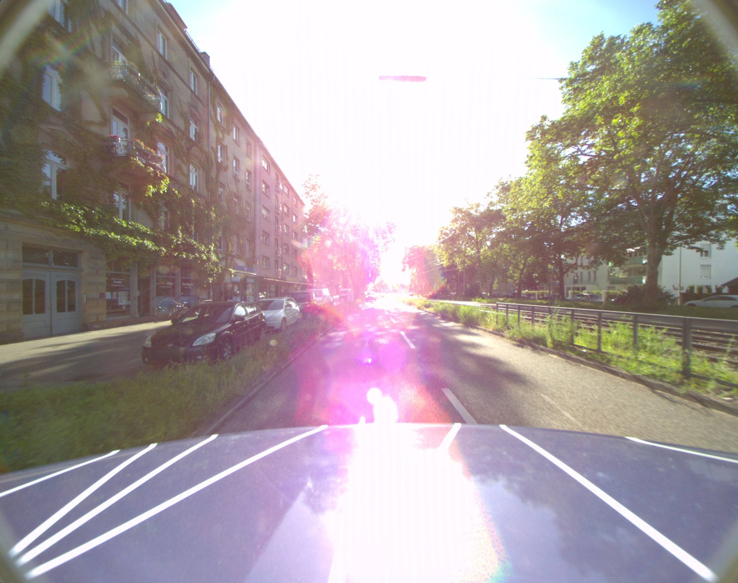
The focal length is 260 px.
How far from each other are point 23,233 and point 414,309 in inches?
896

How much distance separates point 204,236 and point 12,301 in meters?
10.8

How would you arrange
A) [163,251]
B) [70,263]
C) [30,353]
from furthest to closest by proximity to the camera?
[163,251] > [70,263] > [30,353]

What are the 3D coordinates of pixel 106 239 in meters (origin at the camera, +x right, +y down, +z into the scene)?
(-11.68, -2.44, 11.48)

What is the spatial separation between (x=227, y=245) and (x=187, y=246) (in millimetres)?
5117

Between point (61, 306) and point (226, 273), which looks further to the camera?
point (226, 273)

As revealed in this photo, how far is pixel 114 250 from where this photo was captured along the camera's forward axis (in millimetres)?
12016

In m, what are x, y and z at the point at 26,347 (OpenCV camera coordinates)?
(-11.41, 1.76, 8.60)

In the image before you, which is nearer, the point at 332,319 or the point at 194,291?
the point at 332,319

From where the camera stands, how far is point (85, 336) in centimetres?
1056

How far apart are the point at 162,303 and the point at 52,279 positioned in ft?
17.6

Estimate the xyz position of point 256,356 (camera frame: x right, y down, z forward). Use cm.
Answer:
(-244, 133, 556)

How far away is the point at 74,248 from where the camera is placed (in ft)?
34.3

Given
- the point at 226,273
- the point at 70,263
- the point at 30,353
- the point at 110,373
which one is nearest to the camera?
the point at 110,373

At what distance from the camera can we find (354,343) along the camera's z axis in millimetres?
8697

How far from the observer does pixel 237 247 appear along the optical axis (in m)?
23.8

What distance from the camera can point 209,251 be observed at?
62.2 ft

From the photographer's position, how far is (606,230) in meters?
28.5

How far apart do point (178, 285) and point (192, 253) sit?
233cm

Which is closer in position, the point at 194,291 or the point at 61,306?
the point at 61,306

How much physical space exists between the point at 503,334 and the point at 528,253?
27.7 meters

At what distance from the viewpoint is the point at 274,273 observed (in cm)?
3258

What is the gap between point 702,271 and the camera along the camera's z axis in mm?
36668
